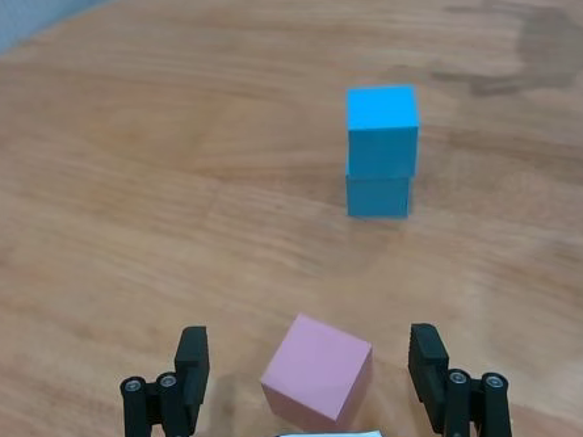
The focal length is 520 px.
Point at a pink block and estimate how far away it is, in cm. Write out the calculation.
Position in the image: (317, 370)
Endpoints: (295, 424), (338, 329)
Size in pixels = √((338 - 295)² + (424 - 329)²) = 104 px
Actual size ≈ 3.9 cm
Depth = focal length · actual size / size in pixels = 520 · 3.9 / 104 = 19.5 cm
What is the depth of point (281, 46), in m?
0.385
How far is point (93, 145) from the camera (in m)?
0.336
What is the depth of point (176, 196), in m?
0.293
